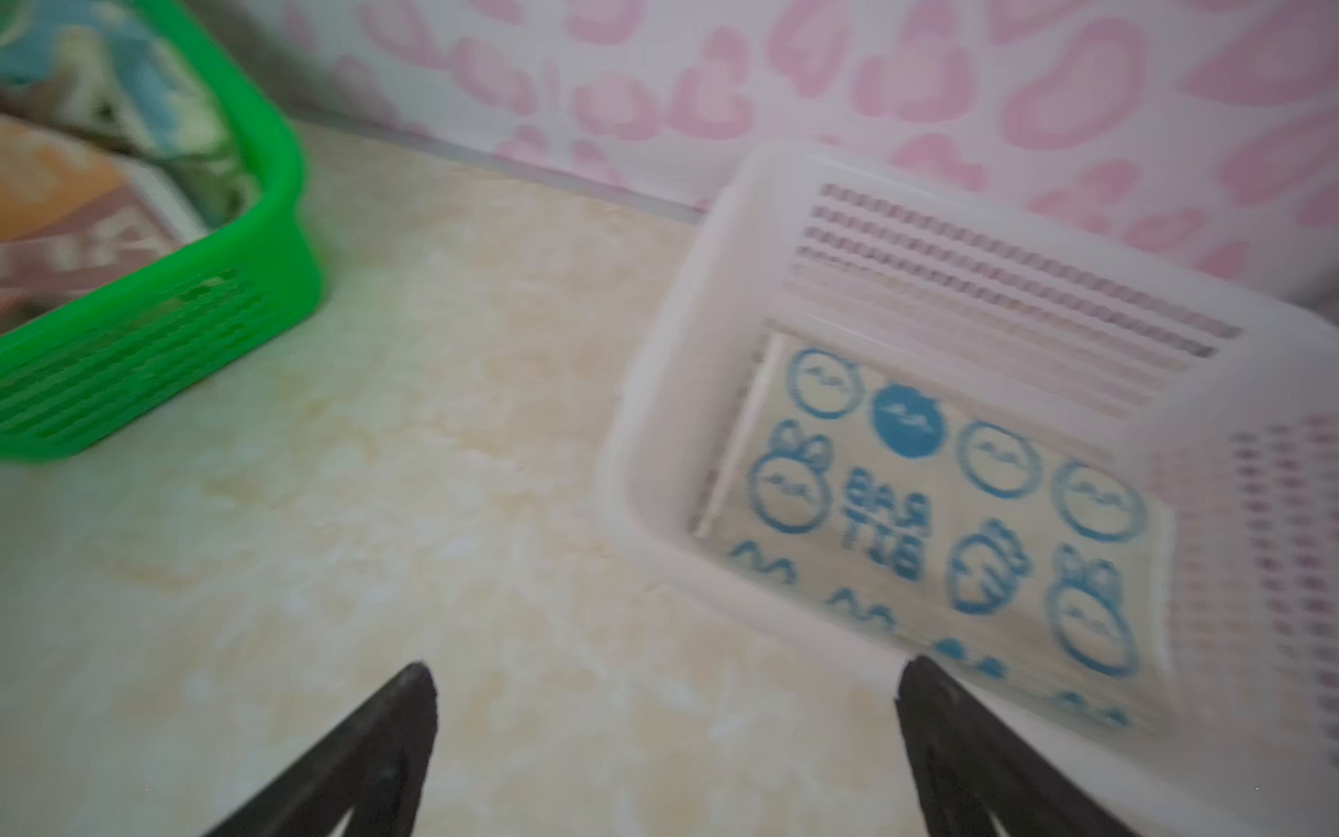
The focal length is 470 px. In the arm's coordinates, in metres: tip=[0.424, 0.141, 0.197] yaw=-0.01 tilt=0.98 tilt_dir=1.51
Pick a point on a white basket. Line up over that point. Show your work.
White basket: at (1164, 367)
Where the gripper would land: (638, 693)
Error right in the picture ≈ 0.325 m
Error up in the picture ≈ 0.163 m
Picture right, in the arm's axes = (cos(yaw), sin(yaw)) = (cos(-0.01), sin(-0.01)) = (1.000, -0.010)
Picture up, in the arm's axes = (-sin(yaw), cos(yaw)) = (0.010, 1.000)
Move = error right × picture right + error up × picture up = 0.325 × (1.000, -0.010) + 0.163 × (0.010, 1.000) = (0.327, 0.160) m
Goal = tip + move = (0.424, 0.141) + (0.327, 0.160) = (0.751, 0.301) m
Distance to move = √(0.327² + 0.160²) = 0.364 m
Lined up before the move (within 0.02 m)? 0.364 ≥ 0.02, so no
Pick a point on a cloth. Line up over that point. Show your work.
Cloth: at (973, 547)
Where the gripper would land: (638, 693)
Error right in the picture ≈ 0.194 m
Error up in the picture ≈ 0.068 m
Picture right, in the arm's axes = (cos(yaw), sin(yaw)) = (cos(-0.01), sin(-0.01)) = (1.000, -0.010)
Picture up, in the arm's axes = (-sin(yaw), cos(yaw)) = (0.010, 1.000)
Move = error right × picture right + error up × picture up = 0.194 × (1.000, -0.010) + 0.068 × (0.010, 1.000) = (0.195, 0.066) m
Goal = tip + move = (0.424, 0.141) + (0.195, 0.066) = (0.619, 0.207) m
Distance to move = √(0.195² + 0.066²) = 0.206 m
Lined up before the move (within 0.02 m)? 0.206 ≥ 0.02, so no
